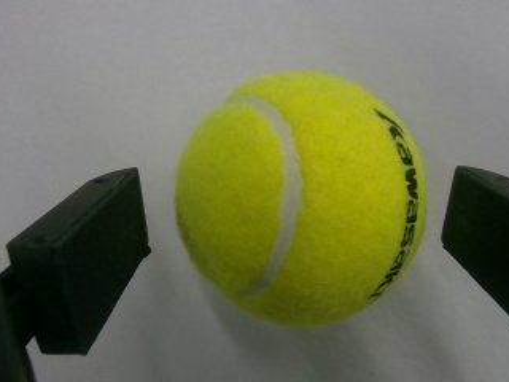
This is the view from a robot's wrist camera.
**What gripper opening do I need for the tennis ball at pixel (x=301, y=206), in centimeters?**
5.7 cm

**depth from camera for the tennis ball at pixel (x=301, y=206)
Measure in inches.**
2.7 in

